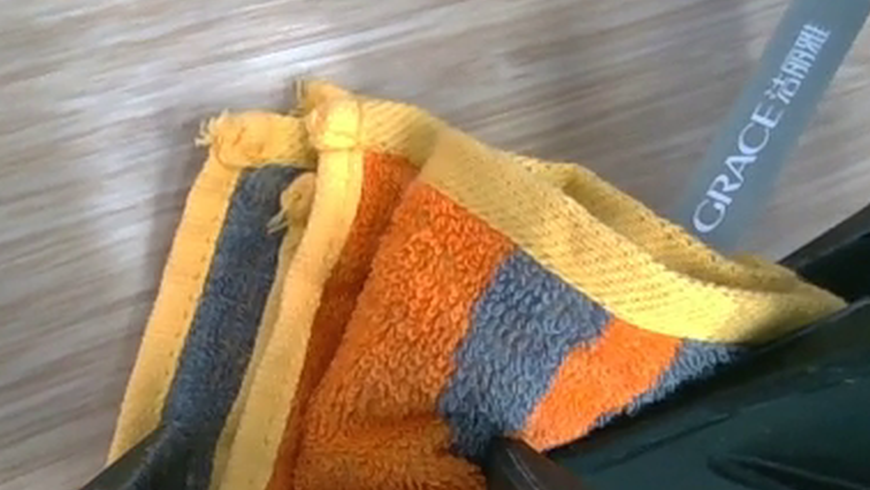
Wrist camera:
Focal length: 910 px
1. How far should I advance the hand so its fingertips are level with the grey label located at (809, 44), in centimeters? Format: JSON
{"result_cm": 4.7}
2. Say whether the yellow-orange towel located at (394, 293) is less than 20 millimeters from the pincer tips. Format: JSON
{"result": false}
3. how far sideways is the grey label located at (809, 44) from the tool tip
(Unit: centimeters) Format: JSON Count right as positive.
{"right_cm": 7.6}
